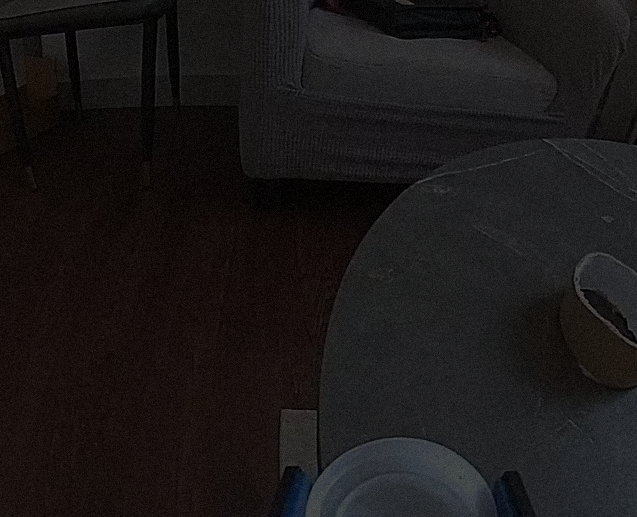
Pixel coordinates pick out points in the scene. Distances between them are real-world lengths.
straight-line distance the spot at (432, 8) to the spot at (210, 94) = 75.3 cm
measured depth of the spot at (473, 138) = 103.8 cm
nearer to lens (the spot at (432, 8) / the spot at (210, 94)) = The spot at (432, 8)
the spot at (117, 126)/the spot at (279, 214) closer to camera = The spot at (279, 214)
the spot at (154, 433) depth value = 75.2 cm
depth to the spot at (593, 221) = 26.9 cm
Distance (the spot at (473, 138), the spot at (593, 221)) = 81.1 cm
